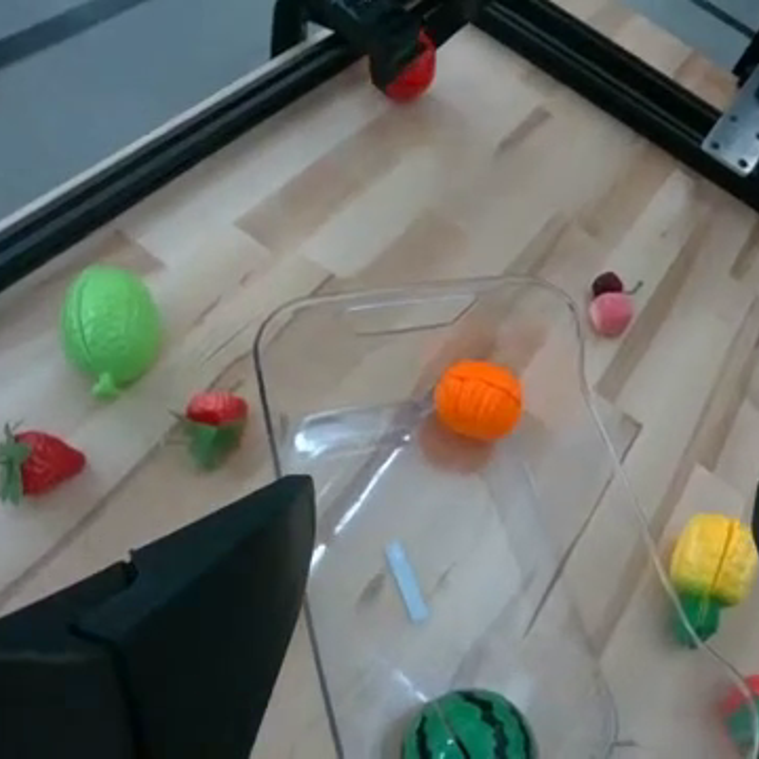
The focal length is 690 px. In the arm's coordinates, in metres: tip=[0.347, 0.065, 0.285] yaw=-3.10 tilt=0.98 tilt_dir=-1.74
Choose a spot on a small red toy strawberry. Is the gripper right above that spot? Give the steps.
Small red toy strawberry: at (41, 462)
Going straight down, the gripper lands at: (329, 736)
Gap right in the picture ≈ -0.156 m
Gap up in the picture ≈ 0.112 m
Picture right, in the arm's axes = (cos(yaw), sin(yaw)) = (cos(-3.10), sin(-3.10)) = (-0.999, -0.042)
Picture up, in the arm's axes = (-sin(yaw), cos(yaw)) = (0.042, -0.999)
Move = gap right × picture right + gap up × picture up = -0.156 × (-0.999, -0.042) + 0.112 × (0.042, -0.999) = (0.161, -0.105) m
Goal = tip + move = (0.347, 0.065) + (0.161, -0.105) = (0.508, -0.040) m
Distance to move = √(0.161² + (-0.105)²) = 0.192 m
Lined up (within 0.02 m)? 0.192 ≥ 0.02, so no
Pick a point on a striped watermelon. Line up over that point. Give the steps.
Striped watermelon: at (466, 726)
Going straight down, the gripper lands at: (329, 736)
Gap right in the picture ≈ 0.052 m
Gap up in the picture ≈ -0.001 m
Picture right, in the arm's axes = (cos(yaw), sin(yaw)) = (cos(-3.10), sin(-3.10)) = (-0.999, -0.042)
Picture up, in the arm's axes = (-sin(yaw), cos(yaw)) = (0.042, -0.999)
Move = gap right × picture right + gap up × picture up = 0.052 × (-0.999, -0.042) + (-0.001) × (0.042, -0.999) = (-0.052, -0.001) m
Goal = tip + move = (0.347, 0.065) + (-0.052, -0.001) = (0.295, 0.064) m
Distance to move = √((-0.052)² + (-0.001)²) = 0.052 m
Lined up before the move (within 0.02 m)? 0.052 ≥ 0.02, so no
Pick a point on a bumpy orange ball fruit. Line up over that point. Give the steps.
Bumpy orange ball fruit: at (477, 397)
Going straight down, the gripper lands at: (329, 736)
Gap right in the picture ≈ 0.057 m
Gap up in the picture ≈ 0.170 m
Picture right, in the arm's axes = (cos(yaw), sin(yaw)) = (cos(-3.10), sin(-3.10)) = (-0.999, -0.042)
Picture up, in the arm's axes = (-sin(yaw), cos(yaw)) = (0.042, -0.999)
Move = gap right × picture right + gap up × picture up = 0.057 × (-0.999, -0.042) + 0.170 × (0.042, -0.999) = (-0.050, -0.172) m
Goal = tip + move = (0.347, 0.065) + (-0.050, -0.172) = (0.297, -0.107) m
Distance to move = √((-0.050)² + (-0.172)²) = 0.179 m
Lined up before the move (within 0.02 m)? 0.179 ≥ 0.02, so no
